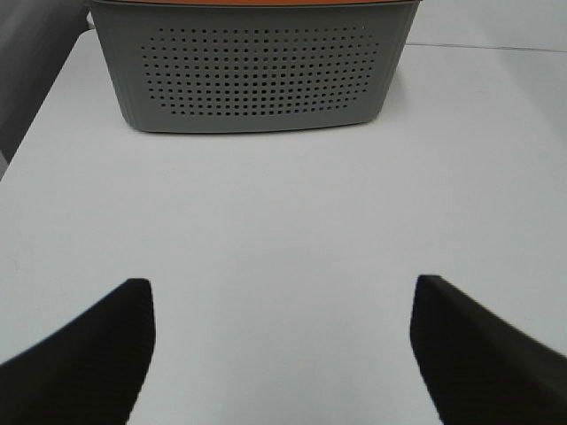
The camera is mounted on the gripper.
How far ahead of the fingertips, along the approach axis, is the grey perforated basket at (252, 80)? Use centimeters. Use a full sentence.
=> The forward offset of the grey perforated basket at (252, 80) from the gripper's fingertips along the gripper's axis is 39.1 cm.
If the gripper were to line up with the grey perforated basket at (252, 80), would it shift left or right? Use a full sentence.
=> To reach the grey perforated basket at (252, 80), the hand has to go left.
